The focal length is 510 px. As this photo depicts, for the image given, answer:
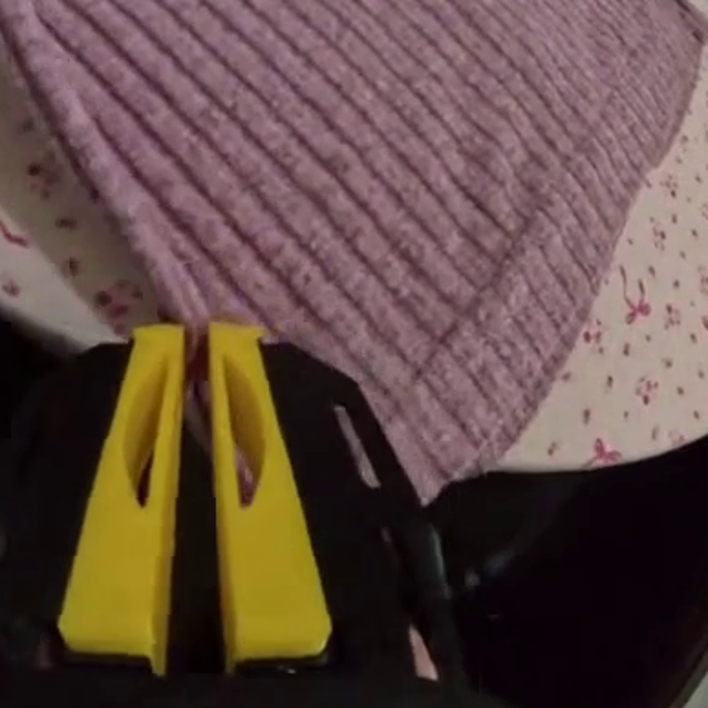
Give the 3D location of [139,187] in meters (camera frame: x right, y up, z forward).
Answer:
(-0.080, 0.065, 0.179)

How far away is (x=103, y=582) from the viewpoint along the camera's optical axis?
0.059 meters

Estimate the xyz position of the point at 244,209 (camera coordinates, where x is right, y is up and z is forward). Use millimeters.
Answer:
(-42, 57, 195)

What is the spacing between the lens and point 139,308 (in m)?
0.177

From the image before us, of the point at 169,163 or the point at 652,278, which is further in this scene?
the point at 652,278

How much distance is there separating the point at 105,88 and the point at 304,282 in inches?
4.59

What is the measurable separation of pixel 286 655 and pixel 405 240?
0.185 m

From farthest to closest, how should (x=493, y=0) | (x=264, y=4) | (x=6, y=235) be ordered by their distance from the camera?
(x=493, y=0)
(x=264, y=4)
(x=6, y=235)

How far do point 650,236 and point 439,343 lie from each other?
18.2cm

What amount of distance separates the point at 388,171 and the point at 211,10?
0.110 meters

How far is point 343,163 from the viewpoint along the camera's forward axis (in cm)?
21.3

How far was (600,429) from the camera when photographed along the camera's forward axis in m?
0.267

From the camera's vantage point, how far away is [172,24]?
189 millimetres

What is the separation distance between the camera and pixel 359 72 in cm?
22.2

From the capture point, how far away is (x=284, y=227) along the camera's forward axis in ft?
0.663

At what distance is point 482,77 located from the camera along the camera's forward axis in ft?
0.820

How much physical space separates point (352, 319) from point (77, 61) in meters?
0.159

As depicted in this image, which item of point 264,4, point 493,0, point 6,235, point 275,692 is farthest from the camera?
point 493,0

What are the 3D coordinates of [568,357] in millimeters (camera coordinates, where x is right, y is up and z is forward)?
(110, -2, 260)

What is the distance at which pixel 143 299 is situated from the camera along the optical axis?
0.178 m

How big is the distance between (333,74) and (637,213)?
205 mm

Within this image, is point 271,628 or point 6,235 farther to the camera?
point 6,235

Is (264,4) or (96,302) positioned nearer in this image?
(96,302)
